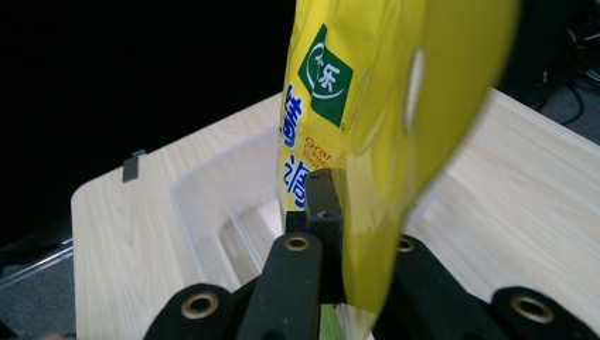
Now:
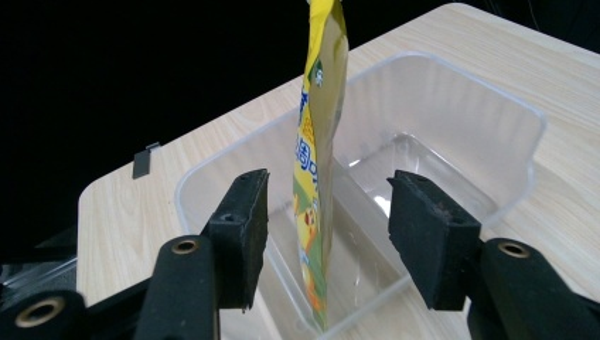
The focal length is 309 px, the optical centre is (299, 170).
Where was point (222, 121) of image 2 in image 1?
[204, 133]
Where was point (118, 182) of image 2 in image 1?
[108, 184]
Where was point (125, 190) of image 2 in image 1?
[115, 192]
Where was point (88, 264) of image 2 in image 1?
[84, 255]
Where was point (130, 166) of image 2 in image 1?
[120, 171]
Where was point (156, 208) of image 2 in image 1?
[145, 208]
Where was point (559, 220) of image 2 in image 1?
[462, 219]
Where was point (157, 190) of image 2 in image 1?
[146, 192]
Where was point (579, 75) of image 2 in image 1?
[488, 110]
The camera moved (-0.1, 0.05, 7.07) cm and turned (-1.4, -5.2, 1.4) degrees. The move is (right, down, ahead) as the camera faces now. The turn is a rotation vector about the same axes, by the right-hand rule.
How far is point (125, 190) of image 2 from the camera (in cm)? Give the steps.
In image 1: (115, 192)
Lens distortion: small
Corrected for the turn = (115, 192) rotated by (1.4, 5.2, -1.4) degrees = (152, 187)
Shift in x = 152 - 125 = 27 px
Pixels from centre = 152 - 299 = -147 px
Depth = (focal length × move right - pixels from centre × move ahead) / shift = (309 × (-0.1) - (-147) × 7.07) / 27 = (-30.9 - (-1039.29)) / 27 = 1008.39 / 27 = 37.3 cm
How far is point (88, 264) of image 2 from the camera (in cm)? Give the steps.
In image 1: (84, 255)
Lens distortion: small
Corrected for the turn = (84, 255) rotated by (1.4, 5.2, -1.4) degrees = (126, 247)
Shift in x = 126 - 88 = 38 px
Pixels from centre = 126 - 299 = -173 px
Depth = (focal length × move right - pixels from centre × move ahead) / shift = (309 × (-0.1) - (-173) × 7.07) / 38 = (-30.9 - (-1223.11)) / 38 = 1192.21 / 38 = 31.4 cm
